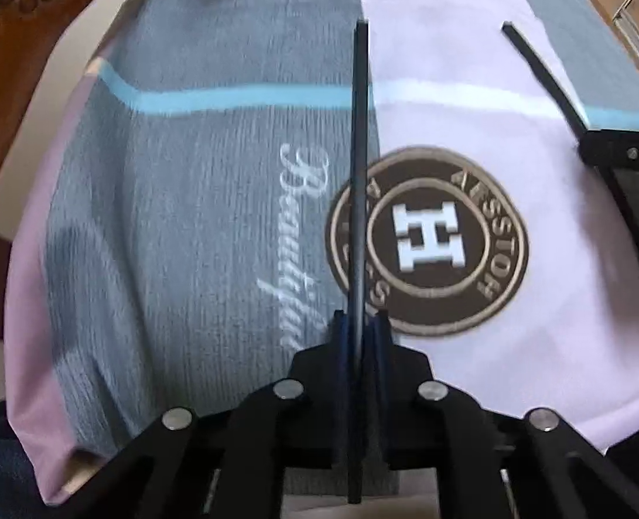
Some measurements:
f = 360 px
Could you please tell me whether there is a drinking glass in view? No, there is no drinking glass in view.
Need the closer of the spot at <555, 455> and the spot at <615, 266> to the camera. spot at <555, 455>
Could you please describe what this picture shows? A black gripper is positioned over a grey and pale lilac piece of fabric with a light blue stripe, white script lettering and a round dark emblem bearing a white letter H.
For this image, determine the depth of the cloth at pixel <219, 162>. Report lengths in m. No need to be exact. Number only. 0.15
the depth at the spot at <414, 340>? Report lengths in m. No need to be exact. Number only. 0.13
